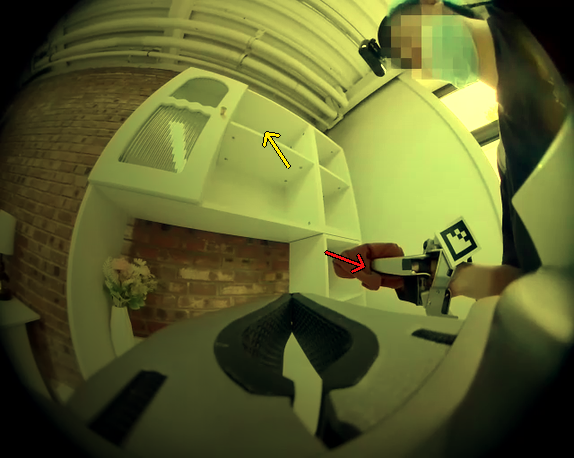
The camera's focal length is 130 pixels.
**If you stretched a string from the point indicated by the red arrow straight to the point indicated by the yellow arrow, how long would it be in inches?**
33.7

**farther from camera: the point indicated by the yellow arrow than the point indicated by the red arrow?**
yes

